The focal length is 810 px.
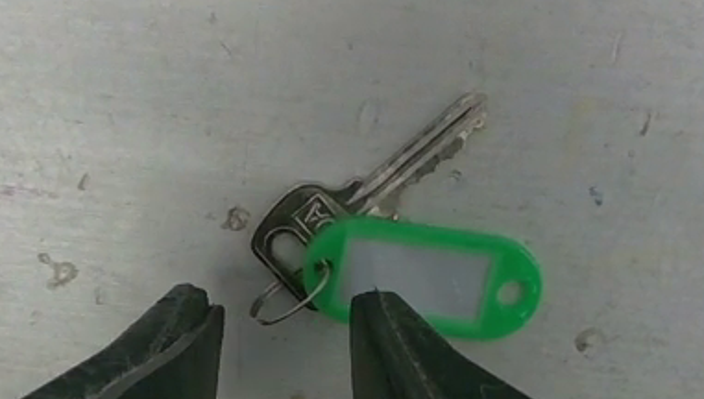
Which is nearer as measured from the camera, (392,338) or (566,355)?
(392,338)

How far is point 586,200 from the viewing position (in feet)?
0.537

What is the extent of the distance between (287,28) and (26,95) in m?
0.051

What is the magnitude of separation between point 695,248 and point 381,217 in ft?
0.214

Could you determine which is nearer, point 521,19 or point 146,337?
point 146,337

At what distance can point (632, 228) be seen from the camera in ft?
0.544

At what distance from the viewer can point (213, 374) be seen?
0.149m

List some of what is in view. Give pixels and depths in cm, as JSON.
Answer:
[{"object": "green-tagged key", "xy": [433, 281], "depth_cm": 16.4}]

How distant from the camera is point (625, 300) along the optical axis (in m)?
0.170

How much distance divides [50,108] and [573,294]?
0.111 metres

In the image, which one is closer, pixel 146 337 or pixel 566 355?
pixel 146 337

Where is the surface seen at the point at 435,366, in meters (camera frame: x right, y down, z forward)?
(0.010, 0.020, 0.099)

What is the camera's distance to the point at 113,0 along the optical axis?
0.475 ft

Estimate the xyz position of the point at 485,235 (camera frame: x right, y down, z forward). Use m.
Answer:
(0.026, 0.007, 0.163)

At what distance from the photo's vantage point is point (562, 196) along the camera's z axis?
16.3 centimetres

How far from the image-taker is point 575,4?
0.153 metres

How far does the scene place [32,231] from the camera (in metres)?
0.155
